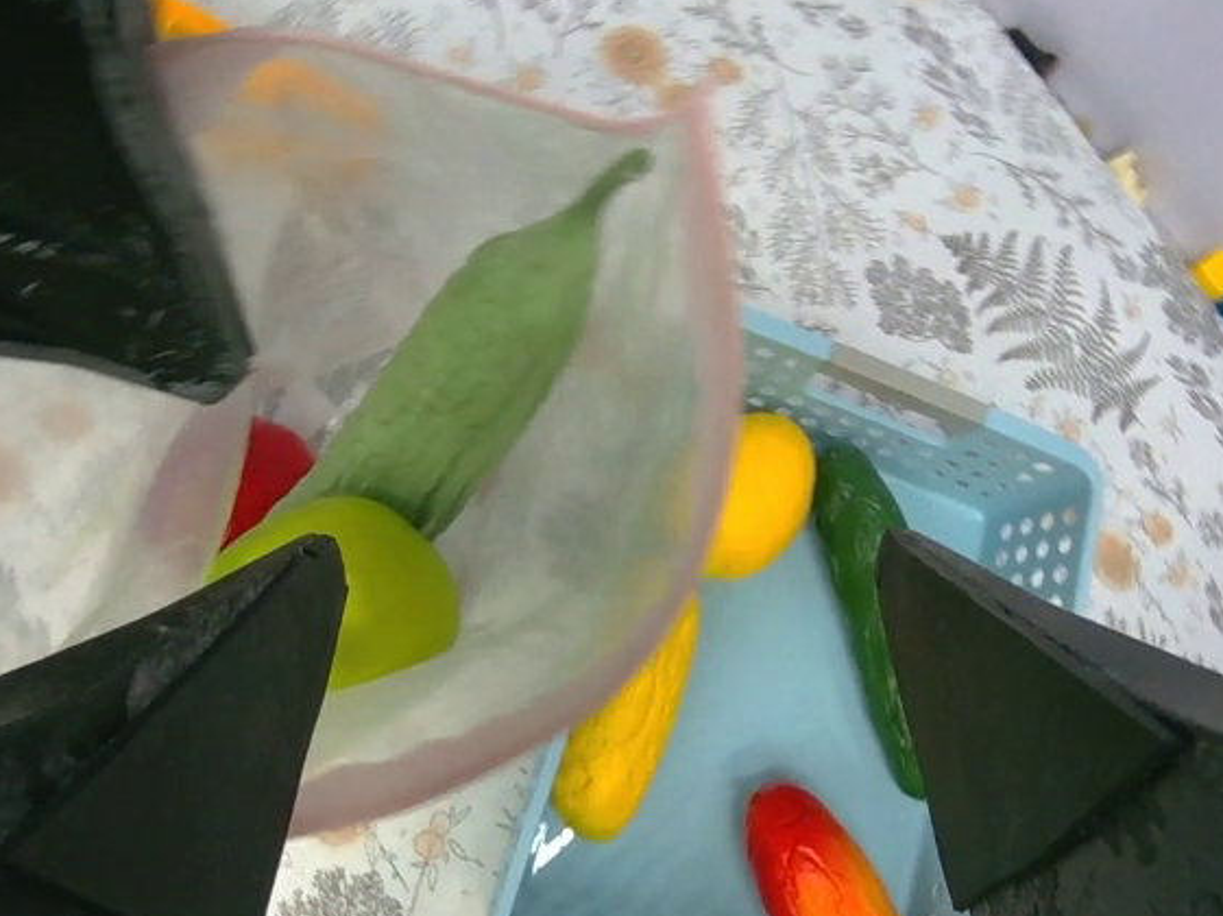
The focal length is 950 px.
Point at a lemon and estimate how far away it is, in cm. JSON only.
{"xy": [775, 456], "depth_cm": 43.7}
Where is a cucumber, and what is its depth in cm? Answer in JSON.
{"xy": [857, 513], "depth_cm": 45.3}
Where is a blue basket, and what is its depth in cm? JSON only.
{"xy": [993, 480], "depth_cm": 47.8}
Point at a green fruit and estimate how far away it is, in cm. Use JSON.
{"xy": [402, 620], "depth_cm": 25.5}
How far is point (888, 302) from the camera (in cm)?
54.1
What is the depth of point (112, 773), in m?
0.082
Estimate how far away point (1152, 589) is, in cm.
52.6
